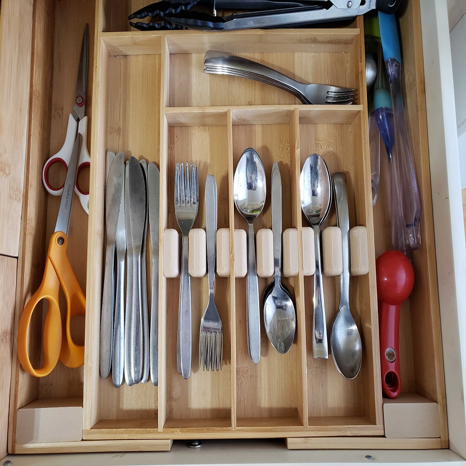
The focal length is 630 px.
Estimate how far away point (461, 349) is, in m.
0.51
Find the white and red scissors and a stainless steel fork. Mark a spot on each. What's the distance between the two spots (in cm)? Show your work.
White and red scissors: pixel (73, 133), depth ≈ 59.3 cm
Stainless steel fork: pixel (185, 225), depth ≈ 57.6 cm
Gap across the image ≈ 13.8 cm
Depth gap = 59.3 - 57.6 = 1.7 cm
Straight-line distance = √(gap across the image² + depth gap²) = √(13.8² + 1.7²) = 13.9 cm
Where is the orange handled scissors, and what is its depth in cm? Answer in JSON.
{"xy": [51, 291], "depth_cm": 55.0}
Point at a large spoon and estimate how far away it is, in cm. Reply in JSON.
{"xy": [250, 212], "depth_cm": 57.9}
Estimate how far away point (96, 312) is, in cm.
55.6
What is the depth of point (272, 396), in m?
0.57
